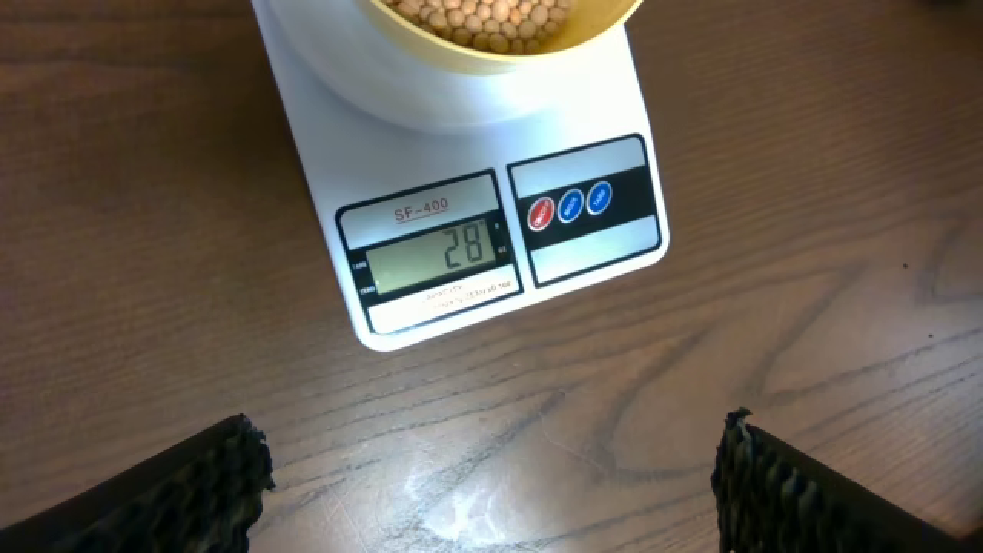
the scale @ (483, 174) left-right offset from the fingertips: 0.005 meters to the left
the display offset left or right of the jaws: 0.031 meters to the left
the bowl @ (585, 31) left/right of gripper: Right
Up/down (gripper camera) from the gripper's centerline to the scale: Up
Tool tip up/down in camera frame to the bowl: Up
